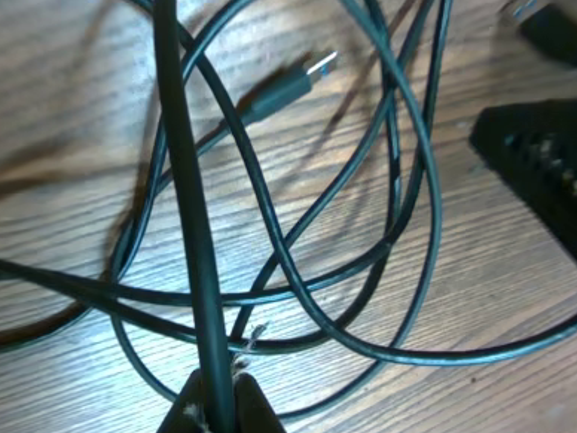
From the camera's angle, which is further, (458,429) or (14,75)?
(458,429)

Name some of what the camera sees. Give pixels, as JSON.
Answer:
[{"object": "thin black flexible cables", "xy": [247, 154]}]

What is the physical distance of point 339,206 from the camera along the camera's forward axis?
0.743ft

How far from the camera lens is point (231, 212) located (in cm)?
20.7

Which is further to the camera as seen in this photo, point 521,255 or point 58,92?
point 521,255

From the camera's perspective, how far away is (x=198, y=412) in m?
0.07

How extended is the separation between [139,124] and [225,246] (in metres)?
0.07

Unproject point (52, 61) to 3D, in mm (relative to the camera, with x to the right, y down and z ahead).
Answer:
(-83, -54, 161)

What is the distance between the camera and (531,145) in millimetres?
180

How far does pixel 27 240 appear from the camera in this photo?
0.583ft

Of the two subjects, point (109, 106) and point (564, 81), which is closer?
point (109, 106)

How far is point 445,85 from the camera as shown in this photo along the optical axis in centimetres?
22.5

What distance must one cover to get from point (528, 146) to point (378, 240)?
8.2cm

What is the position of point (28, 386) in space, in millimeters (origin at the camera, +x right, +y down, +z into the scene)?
(-114, 75, 199)

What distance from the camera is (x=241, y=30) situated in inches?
7.19

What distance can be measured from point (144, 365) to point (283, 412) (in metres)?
0.09

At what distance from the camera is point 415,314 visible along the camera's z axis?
26.5 centimetres

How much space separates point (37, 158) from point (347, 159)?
12.8 centimetres
